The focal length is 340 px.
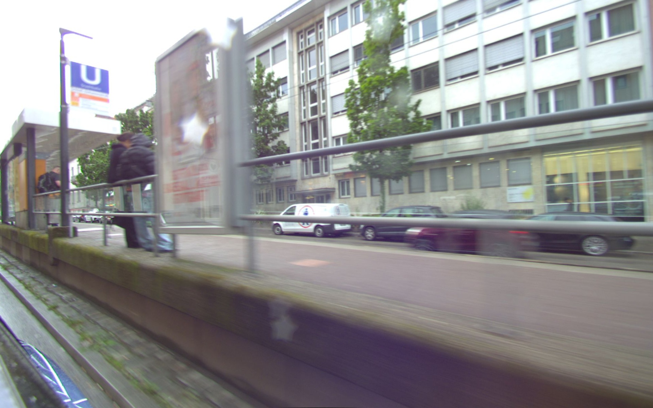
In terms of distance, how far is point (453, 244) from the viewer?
1055cm

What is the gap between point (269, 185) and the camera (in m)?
2.53

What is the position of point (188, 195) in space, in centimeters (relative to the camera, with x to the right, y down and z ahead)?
(-125, -7, 320)

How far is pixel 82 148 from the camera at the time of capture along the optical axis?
37.7ft

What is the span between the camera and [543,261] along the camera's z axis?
8.68 metres

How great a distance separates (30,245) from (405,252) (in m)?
9.88

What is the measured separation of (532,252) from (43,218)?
44.3ft

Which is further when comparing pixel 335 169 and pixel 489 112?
pixel 335 169

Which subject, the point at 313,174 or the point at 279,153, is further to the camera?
the point at 279,153

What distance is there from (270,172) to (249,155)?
0.33 meters

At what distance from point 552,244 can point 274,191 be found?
30.5ft

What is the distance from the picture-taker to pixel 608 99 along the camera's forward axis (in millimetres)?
1219

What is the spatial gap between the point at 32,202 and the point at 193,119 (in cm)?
861

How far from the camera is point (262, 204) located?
8.54 feet

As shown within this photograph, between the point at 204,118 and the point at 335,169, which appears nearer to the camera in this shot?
the point at 335,169

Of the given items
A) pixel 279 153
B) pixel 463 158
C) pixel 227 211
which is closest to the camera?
pixel 279 153

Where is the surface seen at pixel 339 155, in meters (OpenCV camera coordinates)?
(0.10, -0.27, 1.96)

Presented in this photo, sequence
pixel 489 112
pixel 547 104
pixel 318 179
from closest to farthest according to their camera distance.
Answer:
pixel 547 104 < pixel 489 112 < pixel 318 179

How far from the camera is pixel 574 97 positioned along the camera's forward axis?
1.29 meters

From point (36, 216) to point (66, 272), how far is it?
4.66 metres

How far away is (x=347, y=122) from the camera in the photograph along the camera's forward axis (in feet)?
6.66

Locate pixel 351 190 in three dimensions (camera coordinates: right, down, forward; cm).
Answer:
(18, -7, 202)

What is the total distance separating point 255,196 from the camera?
2669mm
